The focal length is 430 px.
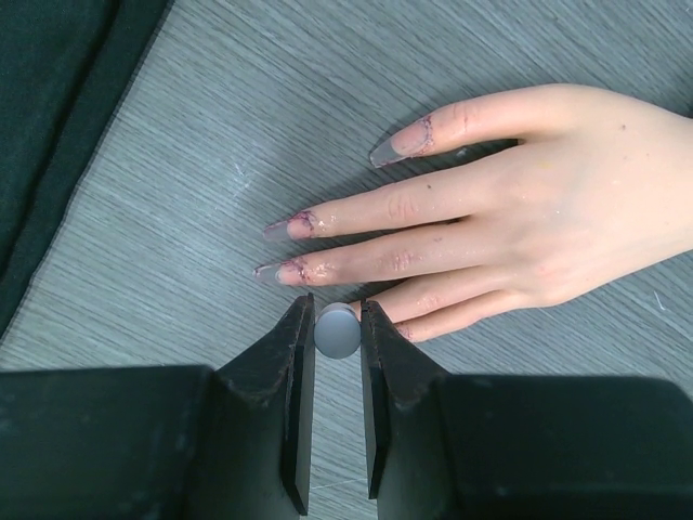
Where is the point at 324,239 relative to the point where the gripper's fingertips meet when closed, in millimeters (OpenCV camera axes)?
(-7, -26, 29)

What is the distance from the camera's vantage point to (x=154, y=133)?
0.161 meters

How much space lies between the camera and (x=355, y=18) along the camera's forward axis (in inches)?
6.27

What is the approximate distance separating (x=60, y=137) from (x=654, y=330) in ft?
0.919

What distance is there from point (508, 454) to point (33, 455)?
34 millimetres

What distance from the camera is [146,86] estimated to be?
0.156 metres

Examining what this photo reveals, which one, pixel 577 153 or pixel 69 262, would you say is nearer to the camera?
pixel 577 153

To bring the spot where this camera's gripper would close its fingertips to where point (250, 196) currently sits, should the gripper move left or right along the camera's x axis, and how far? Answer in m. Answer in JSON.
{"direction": "left", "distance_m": 0.037}

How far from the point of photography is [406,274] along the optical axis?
16.4 cm

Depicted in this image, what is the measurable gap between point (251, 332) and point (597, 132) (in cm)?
15.6

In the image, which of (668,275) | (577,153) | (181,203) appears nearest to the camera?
(577,153)

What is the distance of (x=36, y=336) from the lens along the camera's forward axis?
0.175 m

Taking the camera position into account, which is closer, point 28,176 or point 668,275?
point 28,176

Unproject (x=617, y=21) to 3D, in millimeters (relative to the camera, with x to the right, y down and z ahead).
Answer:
(110, -97, 172)

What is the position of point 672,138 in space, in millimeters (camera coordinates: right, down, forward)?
(117, -44, 151)

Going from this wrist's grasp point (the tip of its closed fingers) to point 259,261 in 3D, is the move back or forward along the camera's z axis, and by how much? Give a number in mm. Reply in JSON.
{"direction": "forward", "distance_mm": 30}

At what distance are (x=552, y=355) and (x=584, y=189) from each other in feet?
0.322

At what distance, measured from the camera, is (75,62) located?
5.66 inches

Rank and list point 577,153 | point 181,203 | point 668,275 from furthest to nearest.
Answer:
1. point 668,275
2. point 181,203
3. point 577,153

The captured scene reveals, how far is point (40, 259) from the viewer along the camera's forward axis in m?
0.166

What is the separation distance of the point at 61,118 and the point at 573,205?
7.24 inches

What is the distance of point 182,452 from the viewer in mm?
31

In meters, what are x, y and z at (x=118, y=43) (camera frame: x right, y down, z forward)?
(-0.080, -0.075, 0.146)

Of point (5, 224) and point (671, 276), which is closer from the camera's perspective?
point (5, 224)

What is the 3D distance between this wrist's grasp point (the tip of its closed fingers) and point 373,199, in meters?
0.043

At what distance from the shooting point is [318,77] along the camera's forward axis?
0.535ft

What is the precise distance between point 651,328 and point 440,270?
0.135m
